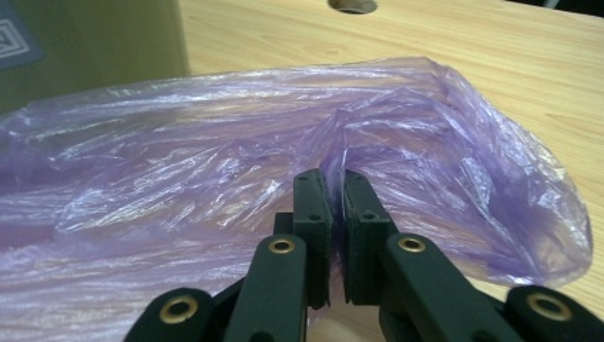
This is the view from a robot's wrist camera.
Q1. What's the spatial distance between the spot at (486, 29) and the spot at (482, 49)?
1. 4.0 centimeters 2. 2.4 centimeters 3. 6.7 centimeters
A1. 1

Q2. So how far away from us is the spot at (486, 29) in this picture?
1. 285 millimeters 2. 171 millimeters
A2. 1

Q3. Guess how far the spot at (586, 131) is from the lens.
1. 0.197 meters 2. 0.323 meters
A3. 1

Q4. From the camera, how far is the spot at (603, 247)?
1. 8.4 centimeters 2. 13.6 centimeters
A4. 2

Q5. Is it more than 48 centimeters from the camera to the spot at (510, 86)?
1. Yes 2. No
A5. 2

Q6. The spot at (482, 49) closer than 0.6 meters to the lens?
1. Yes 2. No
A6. 1

